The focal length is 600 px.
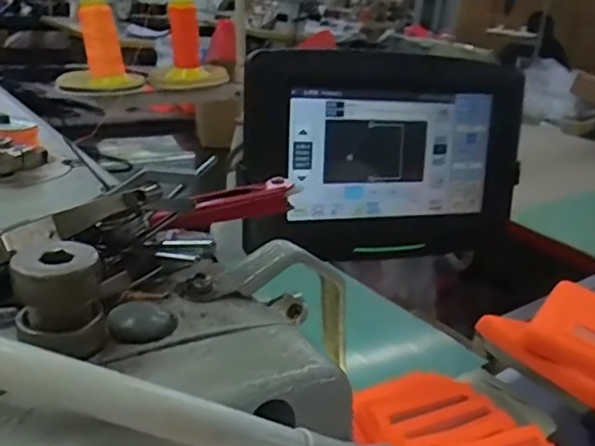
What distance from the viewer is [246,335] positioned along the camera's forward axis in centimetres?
14.3

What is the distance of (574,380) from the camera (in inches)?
24.59

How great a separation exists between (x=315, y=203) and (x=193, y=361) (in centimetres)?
27.3

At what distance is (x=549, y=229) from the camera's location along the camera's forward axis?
2.07m

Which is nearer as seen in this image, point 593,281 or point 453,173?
point 453,173

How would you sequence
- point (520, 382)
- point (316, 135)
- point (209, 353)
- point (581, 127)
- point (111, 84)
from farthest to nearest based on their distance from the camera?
point (581, 127) > point (111, 84) > point (520, 382) > point (316, 135) > point (209, 353)

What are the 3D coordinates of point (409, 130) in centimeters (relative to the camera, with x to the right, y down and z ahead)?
(7.6, -6.3, 41.0)

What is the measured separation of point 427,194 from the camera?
417 mm

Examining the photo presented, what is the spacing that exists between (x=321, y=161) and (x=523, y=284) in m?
0.87

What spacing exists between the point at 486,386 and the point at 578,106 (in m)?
1.49

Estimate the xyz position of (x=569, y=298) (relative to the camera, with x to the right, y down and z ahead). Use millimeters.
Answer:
(343, 95, 748)

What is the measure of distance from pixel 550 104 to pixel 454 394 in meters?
1.68

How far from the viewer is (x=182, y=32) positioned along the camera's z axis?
0.90 m

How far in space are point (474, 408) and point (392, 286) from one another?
71.9 cm

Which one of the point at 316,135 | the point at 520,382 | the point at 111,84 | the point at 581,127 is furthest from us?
the point at 581,127

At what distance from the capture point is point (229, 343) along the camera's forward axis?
0.14 meters

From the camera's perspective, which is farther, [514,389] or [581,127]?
[581,127]

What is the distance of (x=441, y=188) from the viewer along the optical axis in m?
0.42

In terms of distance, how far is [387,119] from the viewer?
1.322 ft

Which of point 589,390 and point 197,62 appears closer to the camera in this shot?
point 589,390

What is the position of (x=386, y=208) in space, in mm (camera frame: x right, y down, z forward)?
(61, -10, 411)

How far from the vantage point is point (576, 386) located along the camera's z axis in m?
0.62

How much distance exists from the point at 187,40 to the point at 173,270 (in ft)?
2.60
